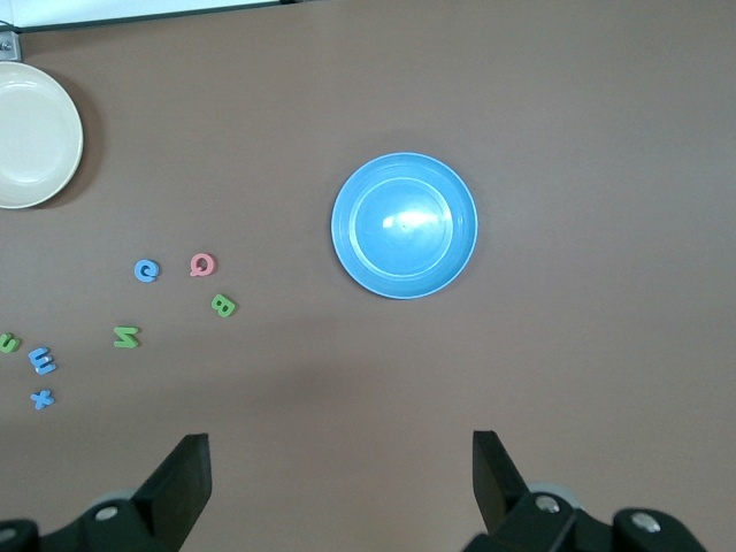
how wide is the blue plate, more than 9.7 centimeters? -> yes
